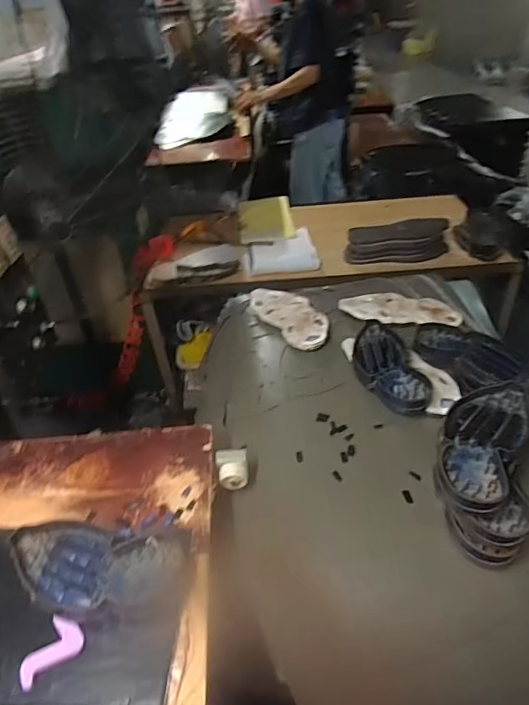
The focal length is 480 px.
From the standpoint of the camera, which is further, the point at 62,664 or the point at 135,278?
the point at 135,278

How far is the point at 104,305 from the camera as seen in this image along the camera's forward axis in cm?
182.5

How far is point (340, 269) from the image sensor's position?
1.514 metres

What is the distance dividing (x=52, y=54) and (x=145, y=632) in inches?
56.77

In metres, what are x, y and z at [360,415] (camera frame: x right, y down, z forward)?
(0.174, 0.113, 0.859)

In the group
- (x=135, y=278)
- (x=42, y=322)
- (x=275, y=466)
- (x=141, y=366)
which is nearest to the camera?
(x=275, y=466)

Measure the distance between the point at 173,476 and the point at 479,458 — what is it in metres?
0.440

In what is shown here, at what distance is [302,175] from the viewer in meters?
2.336

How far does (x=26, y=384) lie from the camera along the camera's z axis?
111.1 centimetres

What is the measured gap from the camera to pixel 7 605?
21.71 inches

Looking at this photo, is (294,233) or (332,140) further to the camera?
(332,140)

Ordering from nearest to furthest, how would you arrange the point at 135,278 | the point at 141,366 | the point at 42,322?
the point at 42,322 < the point at 135,278 < the point at 141,366

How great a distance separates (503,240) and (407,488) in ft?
5.372

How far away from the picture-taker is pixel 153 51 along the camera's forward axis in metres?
1.373

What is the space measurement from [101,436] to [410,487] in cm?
49.6

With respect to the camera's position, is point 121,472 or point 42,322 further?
point 42,322

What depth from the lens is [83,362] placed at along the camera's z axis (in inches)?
77.10

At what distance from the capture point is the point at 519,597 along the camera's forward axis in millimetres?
627

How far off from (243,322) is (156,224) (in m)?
0.786

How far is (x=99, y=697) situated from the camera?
1.671 feet

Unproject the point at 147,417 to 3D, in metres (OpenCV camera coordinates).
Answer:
(-0.502, 0.277, 2.050)

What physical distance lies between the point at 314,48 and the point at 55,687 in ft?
7.677

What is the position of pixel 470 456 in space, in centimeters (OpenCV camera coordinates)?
(29.2, 14.7, 67.6)
